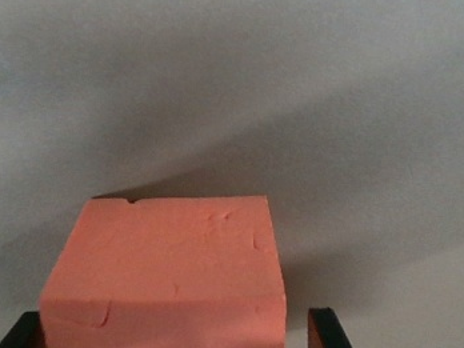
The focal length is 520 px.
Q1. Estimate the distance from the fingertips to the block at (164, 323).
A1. About 2 inches straight-line.

